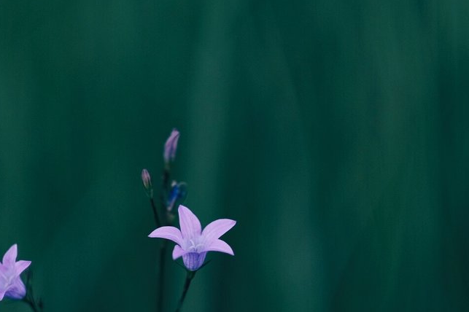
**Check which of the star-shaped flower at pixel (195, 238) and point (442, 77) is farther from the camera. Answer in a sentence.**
Given the star-shaped flower at pixel (195, 238) and point (442, 77), the farther one from the lens is point (442, 77).

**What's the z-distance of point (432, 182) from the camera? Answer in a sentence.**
Seen from the camera, point (432, 182) lies at a depth of 0.369 m.

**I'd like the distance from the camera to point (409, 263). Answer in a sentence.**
The photo places point (409, 263) at a depth of 0.366 m.

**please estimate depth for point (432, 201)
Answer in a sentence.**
The estimated depth of point (432, 201) from the camera is 0.368 m.

